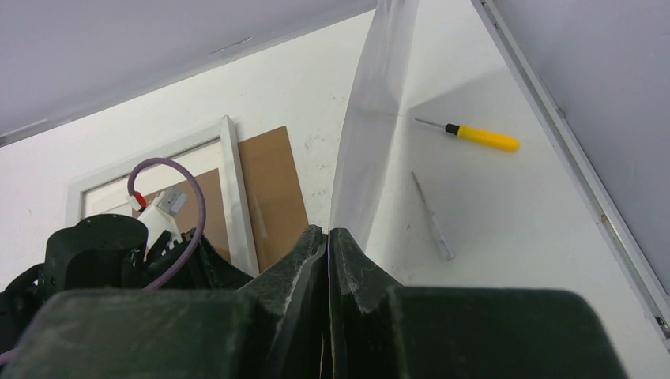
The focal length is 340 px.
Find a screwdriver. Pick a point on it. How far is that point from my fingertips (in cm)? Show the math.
Where the fingertips would meet: at (325, 231), depth: about 14.9 cm
Screwdriver: at (484, 137), depth: about 47.7 cm
Ahead = object depth - fingertip depth = 47.7 - 14.9 = 32.8 cm
Right of the fingertips: about 21.6 cm
Down from the fingertips: about -9.0 cm
Straight-line distance = sqrt(ahead^2 + right^2 + down^2) = sqrt(32.8^2 + 21.6^2 + (-9.0)^2) = 40.3 cm
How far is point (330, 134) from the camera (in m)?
0.557
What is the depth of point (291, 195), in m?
0.534
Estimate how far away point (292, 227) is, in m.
0.514
